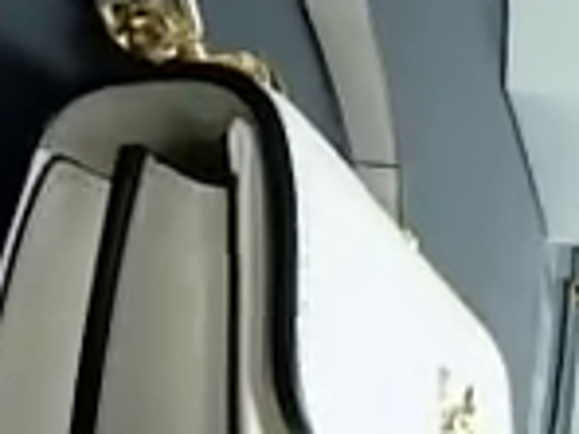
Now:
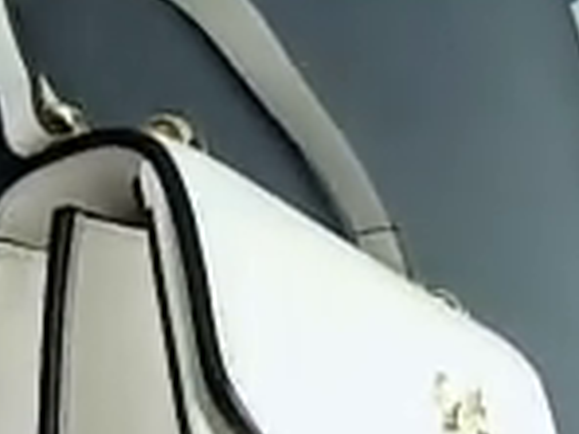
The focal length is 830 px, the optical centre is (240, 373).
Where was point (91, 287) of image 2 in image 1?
moved
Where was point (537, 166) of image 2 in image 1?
out of view
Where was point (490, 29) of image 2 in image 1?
out of view
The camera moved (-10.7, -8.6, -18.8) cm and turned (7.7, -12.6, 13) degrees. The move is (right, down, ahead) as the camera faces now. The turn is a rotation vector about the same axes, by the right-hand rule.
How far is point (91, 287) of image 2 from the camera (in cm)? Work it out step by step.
Same point in image 1: it moved, so can't triangulate
Depth by eye ≈ 13.9 cm
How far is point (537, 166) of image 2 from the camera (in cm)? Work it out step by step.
Same point in image 1: out of view, so can't triangulate
Depth by eye ≈ 53.7 cm
